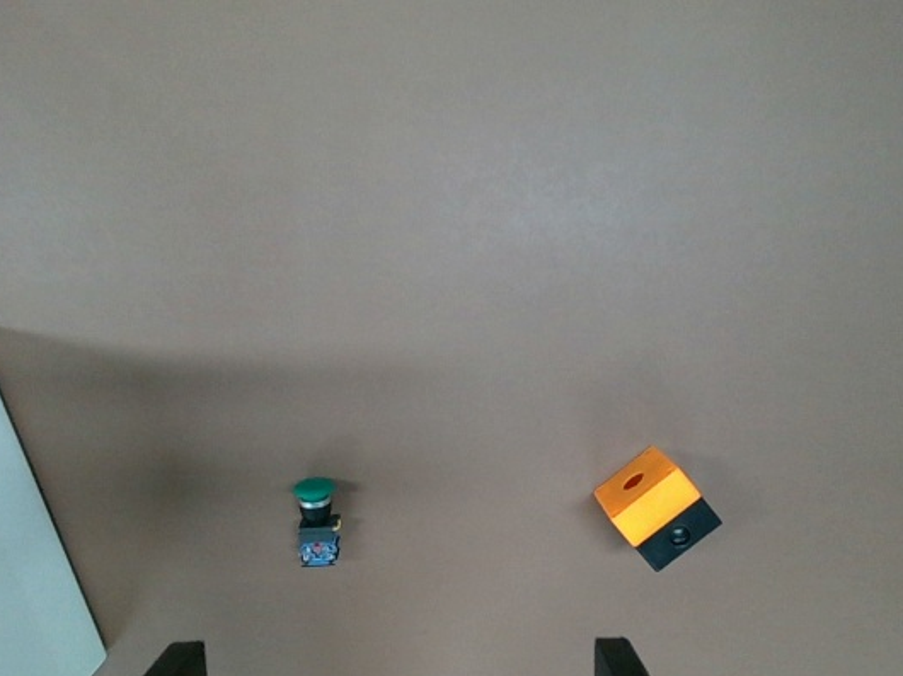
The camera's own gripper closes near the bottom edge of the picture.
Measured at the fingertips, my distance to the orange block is 43.1 centimetres.
